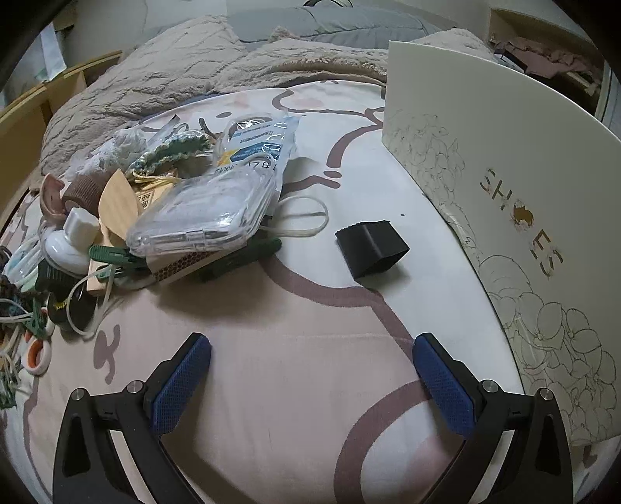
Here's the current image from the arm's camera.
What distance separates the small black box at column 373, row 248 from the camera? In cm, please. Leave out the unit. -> 11.2
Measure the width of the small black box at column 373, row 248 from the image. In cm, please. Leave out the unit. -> 3.2
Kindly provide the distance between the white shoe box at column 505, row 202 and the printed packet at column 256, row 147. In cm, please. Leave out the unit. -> 16.3
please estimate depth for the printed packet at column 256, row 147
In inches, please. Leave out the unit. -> 6.2
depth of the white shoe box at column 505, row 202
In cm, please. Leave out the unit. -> 8.8
